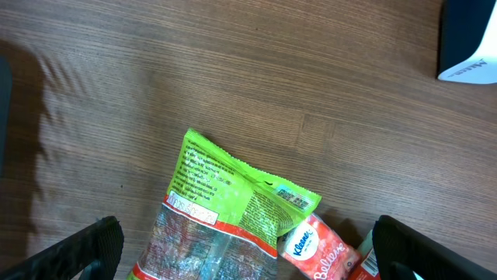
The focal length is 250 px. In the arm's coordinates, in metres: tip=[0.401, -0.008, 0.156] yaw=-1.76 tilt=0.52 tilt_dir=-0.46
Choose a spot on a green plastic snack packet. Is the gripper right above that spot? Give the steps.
Green plastic snack packet: at (234, 206)
Spot straight below the gripper: (225, 184)
Error right in the image ≈ 0.008 m
Error up in the image ≈ -0.019 m
Image right, in the arm's axes = (cos(yaw), sin(yaw)) = (cos(-1.76), sin(-1.76)) = (-0.188, -0.982)
Image up, in the arm's axes = (-sin(yaw), cos(yaw)) = (0.982, -0.188)
Move = error right × image right + error up × image up = 0.008 × (-0.188, -0.982) + (-0.019) × (0.982, -0.188) = (-0.020, -0.004) m
Target = tip + move = (0.401, -0.008) + (-0.020, -0.004) = (0.381, -0.012) m
Distance to move = √((-0.020)² + (-0.004)²) = 0.02040 m
Lined up (within 0.02 m)? 0.02040 ≥ 0.02, so no
